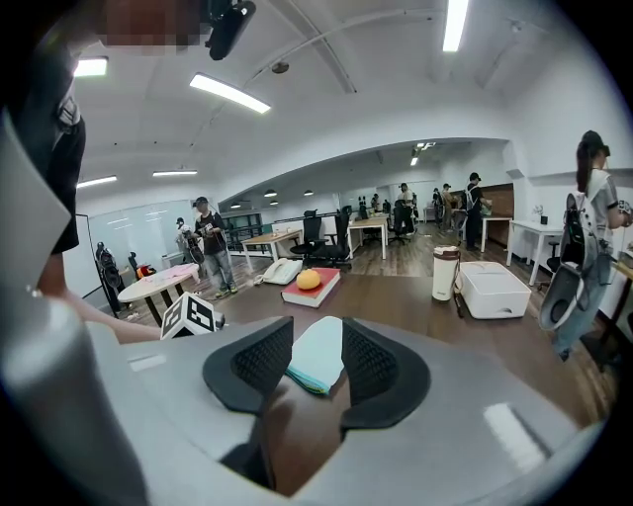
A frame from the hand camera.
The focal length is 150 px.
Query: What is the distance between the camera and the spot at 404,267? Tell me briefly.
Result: The spot at 404,267 sits 2.33 metres from the camera.
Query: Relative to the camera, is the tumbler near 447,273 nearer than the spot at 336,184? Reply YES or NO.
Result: YES
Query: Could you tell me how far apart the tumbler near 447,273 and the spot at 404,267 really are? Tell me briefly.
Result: The estimated distance from the spot at 404,267 to the tumbler near 447,273 is 2.25 metres.
